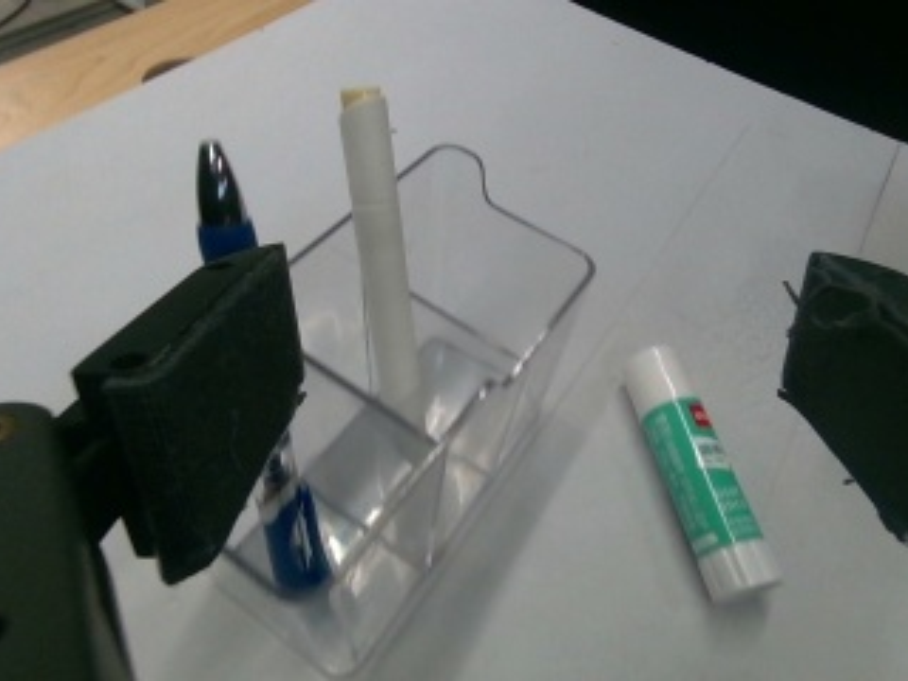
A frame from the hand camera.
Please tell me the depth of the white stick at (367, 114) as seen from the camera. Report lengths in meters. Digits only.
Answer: 0.150
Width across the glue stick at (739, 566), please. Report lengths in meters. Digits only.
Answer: 0.024
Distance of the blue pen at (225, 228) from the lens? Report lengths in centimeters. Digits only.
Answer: 12.6
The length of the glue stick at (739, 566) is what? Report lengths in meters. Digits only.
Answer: 0.095
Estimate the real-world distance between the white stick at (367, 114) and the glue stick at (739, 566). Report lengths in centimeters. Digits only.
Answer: 18.0
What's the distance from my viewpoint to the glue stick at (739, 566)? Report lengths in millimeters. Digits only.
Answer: 204
